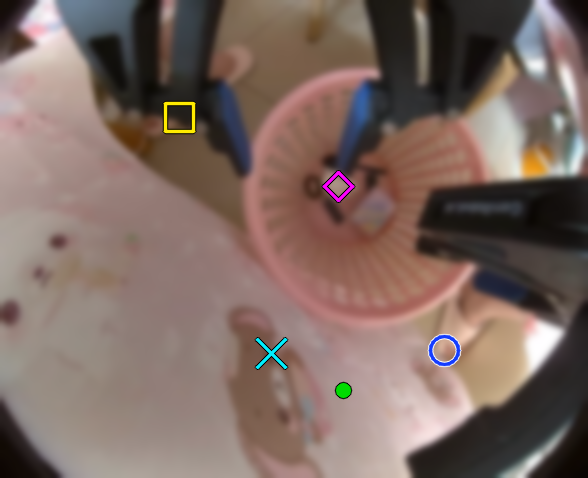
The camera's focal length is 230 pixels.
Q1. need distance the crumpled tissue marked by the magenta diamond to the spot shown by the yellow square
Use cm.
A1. I'd say 33.5 centimeters.

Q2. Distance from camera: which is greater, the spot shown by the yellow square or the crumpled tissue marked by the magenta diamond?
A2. the crumpled tissue marked by the magenta diamond

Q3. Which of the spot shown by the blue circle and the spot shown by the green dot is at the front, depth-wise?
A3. I'd say the spot shown by the green dot.

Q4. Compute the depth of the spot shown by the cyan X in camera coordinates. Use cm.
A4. About 9.2 centimeters from the camera.

